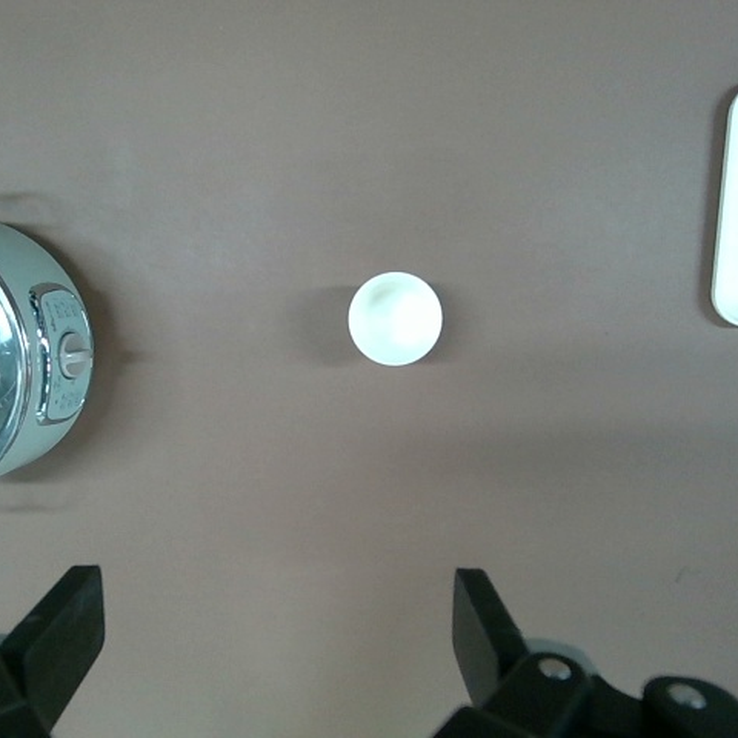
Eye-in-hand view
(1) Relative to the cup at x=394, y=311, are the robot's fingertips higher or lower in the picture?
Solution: lower
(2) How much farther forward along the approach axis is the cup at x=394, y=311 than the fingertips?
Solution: 36.9 cm
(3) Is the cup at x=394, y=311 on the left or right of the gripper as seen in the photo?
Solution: right
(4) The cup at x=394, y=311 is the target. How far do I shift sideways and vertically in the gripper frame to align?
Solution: 7.9 cm to the right, then 8.7 cm up
